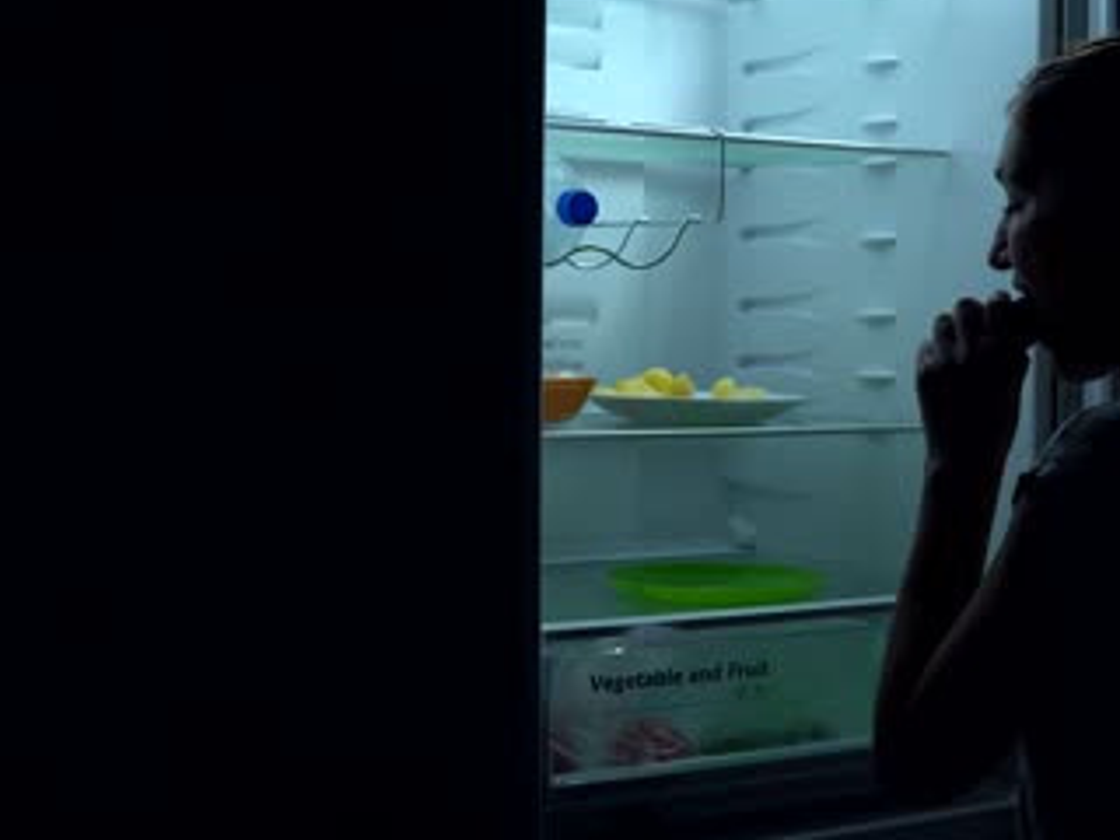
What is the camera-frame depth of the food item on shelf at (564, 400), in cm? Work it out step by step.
Opposite edges: (541, 383), (596, 383)
True size across the view ≈ 6.0 cm
Size in pixels = 596 - 541 = 55 px
Focal length ≈ 1840 px
Distance from the camera = focal length * true size / size in pixels = 1840 * 6.0 / 55 = 200.7 cm
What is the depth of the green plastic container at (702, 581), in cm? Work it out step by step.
Opposite edges: (611, 586), (820, 581)
True size across the view ≈ 24.2 cm
Size in pixels = sqrt((820 - 611)^2 + (586 - 581)^2) = 209 px
Distance from the camera = focal length * true size / size in pixels = 1840 * 24.2 / 209 = 213.1 cm
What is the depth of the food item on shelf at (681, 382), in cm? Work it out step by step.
Opposite edges: (598, 388), (766, 390)
True size across the view ≈ 19.5 cm
Size in pixels = sqrt((766 - 598)^2 + (390 - 388)^2) = 168 px
Distance from the camera = focal length * true size / size in pixels = 1840 * 19.5 / 168 = 213.6 cm
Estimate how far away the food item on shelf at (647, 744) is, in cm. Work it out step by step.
Opposite edges: (611, 753), (693, 743)
True size across the view ≈ 8.3 cm
Size in pixels = sqrt((693 - 611)^2 + (753 - 743)^2) = 83 px
Distance from the camera = focal length * true size / size in pixels = 1840 * 8.3 / 83 = 184.0 cm
